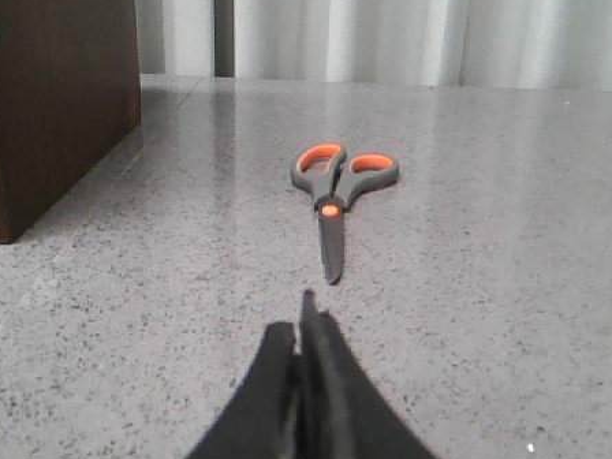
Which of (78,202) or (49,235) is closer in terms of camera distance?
(49,235)

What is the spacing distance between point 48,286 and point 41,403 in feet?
0.300

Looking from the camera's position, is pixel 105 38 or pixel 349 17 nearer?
pixel 105 38

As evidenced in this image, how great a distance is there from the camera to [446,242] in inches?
16.13

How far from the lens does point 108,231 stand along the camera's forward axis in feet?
1.319

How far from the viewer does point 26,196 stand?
1.285 feet

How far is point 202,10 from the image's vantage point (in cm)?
76.0

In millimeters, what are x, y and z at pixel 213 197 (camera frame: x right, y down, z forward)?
(-63, -22, 456)

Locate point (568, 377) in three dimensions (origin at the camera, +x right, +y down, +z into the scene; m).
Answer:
(0.111, 0.062, 0.294)

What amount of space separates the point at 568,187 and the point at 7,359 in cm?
39.6

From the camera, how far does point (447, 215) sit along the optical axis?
0.447 m

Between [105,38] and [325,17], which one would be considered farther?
[325,17]

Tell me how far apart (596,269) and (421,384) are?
0.514 feet

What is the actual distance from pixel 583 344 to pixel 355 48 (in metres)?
0.535

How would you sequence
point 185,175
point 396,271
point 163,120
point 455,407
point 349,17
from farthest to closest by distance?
point 349,17 > point 163,120 > point 185,175 > point 396,271 > point 455,407

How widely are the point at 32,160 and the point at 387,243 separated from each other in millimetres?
217

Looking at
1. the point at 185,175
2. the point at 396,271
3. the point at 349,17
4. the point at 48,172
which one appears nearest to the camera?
the point at 396,271

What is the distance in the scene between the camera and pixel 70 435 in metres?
0.250

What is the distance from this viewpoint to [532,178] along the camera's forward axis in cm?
52.0

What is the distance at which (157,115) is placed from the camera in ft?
2.087

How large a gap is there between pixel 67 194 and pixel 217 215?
10.5 cm

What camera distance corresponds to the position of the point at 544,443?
258mm

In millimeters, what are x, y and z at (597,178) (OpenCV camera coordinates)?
(225, -40, 525)
